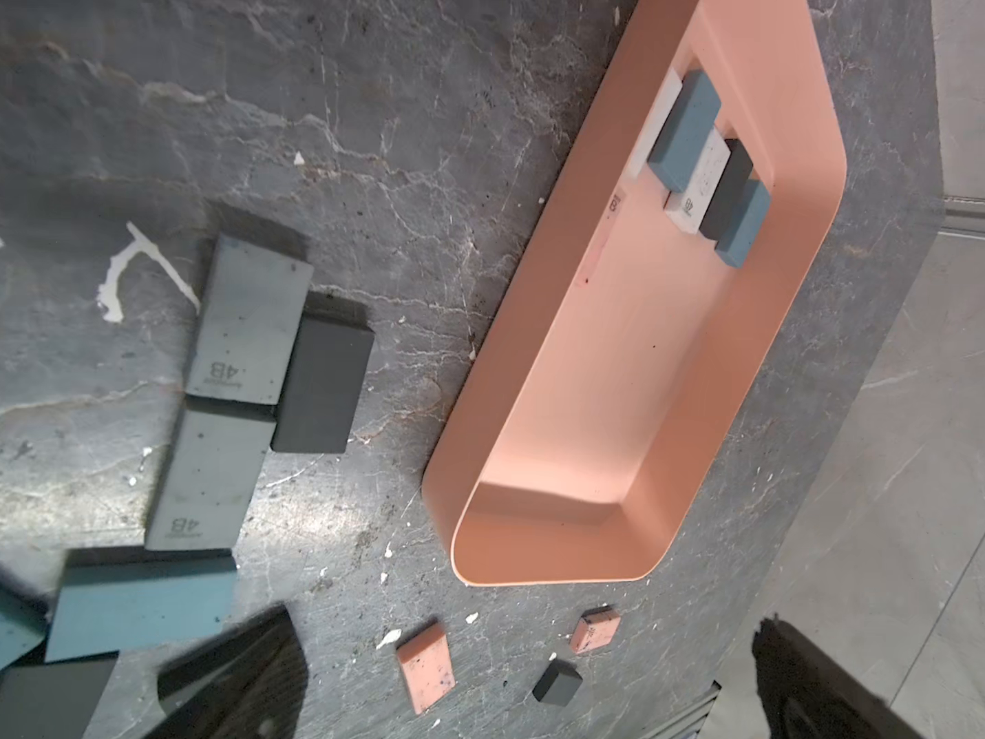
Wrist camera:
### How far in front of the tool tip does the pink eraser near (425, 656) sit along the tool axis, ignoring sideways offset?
0.093 m.

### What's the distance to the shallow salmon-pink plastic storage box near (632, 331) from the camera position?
0.261 m.

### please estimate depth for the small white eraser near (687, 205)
0.240 m.

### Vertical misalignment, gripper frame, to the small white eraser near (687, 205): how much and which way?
Up 0.061 m.

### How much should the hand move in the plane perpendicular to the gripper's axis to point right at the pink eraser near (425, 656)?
Left 0.054 m / down 0.132 m.

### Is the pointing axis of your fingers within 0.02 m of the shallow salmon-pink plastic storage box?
No.

